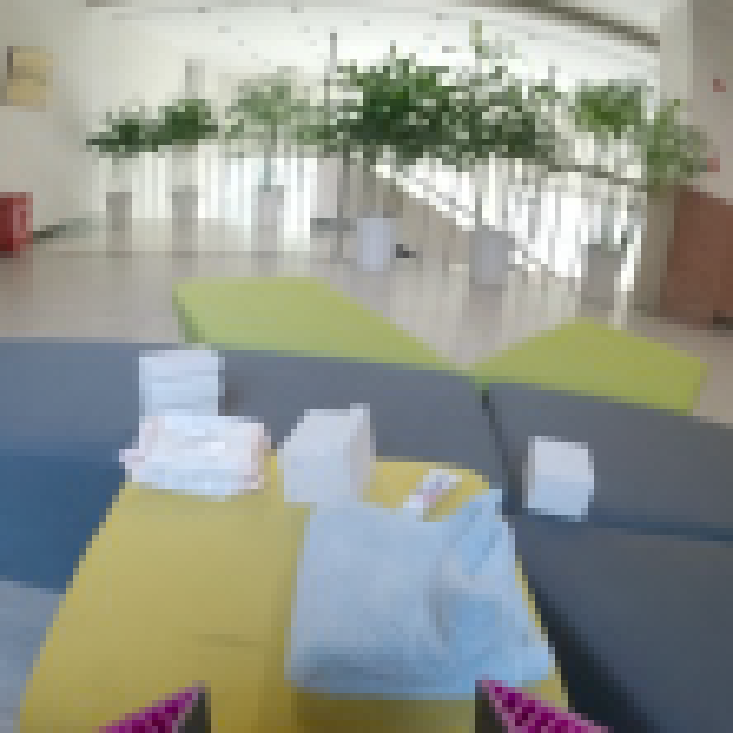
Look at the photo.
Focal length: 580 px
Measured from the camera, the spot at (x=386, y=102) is 12.8 feet away.
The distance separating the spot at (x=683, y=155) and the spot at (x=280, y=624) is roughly 15.5 feet.
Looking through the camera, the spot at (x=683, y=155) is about 12.7 feet away.
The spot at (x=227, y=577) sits 1.5 feet from the camera.
